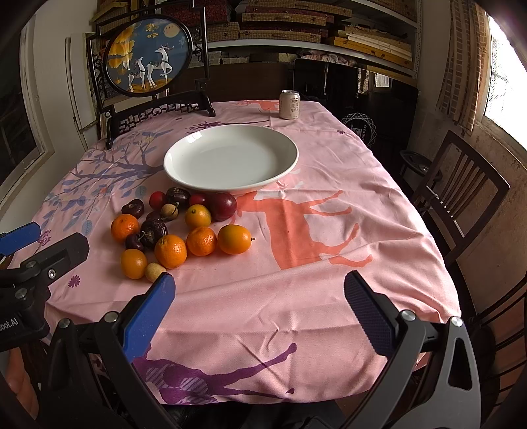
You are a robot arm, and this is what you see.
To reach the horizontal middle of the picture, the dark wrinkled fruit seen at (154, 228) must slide right.
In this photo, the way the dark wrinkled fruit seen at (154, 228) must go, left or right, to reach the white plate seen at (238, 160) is right.
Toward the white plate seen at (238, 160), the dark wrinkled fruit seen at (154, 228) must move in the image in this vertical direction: up.
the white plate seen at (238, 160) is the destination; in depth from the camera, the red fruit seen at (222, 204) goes farther
